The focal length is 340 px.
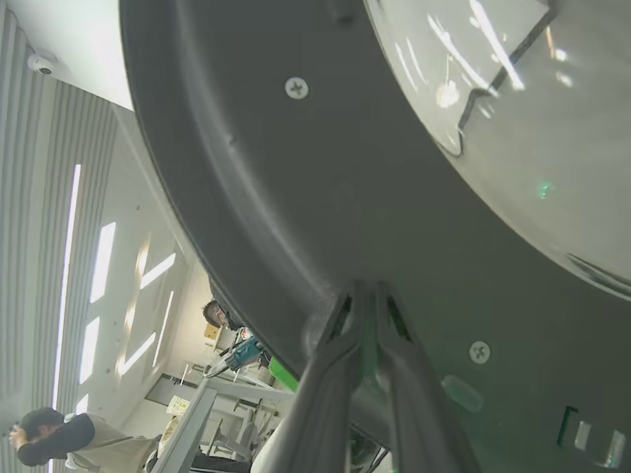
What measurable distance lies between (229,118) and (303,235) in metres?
0.044

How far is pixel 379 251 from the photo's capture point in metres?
0.110

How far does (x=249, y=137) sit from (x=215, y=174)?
1.6cm

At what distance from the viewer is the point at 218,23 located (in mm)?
116

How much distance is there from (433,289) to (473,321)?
0.71 inches

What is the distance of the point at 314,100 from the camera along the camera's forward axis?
118mm

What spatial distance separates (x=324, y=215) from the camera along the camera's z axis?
11.0 centimetres

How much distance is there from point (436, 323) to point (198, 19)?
12.8cm

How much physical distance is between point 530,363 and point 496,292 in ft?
0.092

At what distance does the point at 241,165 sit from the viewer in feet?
0.365

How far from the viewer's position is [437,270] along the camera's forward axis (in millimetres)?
111

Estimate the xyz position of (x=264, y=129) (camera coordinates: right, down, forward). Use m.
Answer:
(-0.016, -0.034, 0.113)

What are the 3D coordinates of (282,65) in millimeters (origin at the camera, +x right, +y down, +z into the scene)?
(-11, -58, 118)

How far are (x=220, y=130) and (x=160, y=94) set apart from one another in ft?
0.073

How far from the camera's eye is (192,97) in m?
0.115

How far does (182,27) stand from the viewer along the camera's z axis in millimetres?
116

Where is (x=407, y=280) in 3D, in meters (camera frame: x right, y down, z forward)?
(0.030, 0.015, 0.110)

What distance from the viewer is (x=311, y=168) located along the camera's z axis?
113 mm
